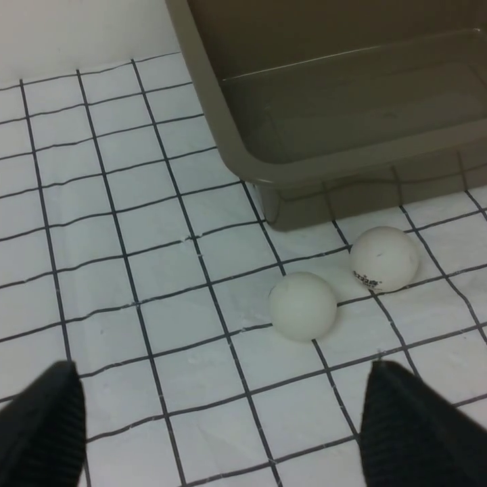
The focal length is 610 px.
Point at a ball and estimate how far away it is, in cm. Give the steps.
Pixel: (302, 299)
Edge pixels: (302, 272), (302, 341)
Span in pixels = 341 - 272 = 69 px
True span: about 4.0 cm
Distance = focal length * true span / span in pixels = 610 * 4.0 / 69 = 35.4 cm
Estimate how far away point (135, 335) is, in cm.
37.6
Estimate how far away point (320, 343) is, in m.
0.37
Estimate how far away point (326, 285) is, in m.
0.35
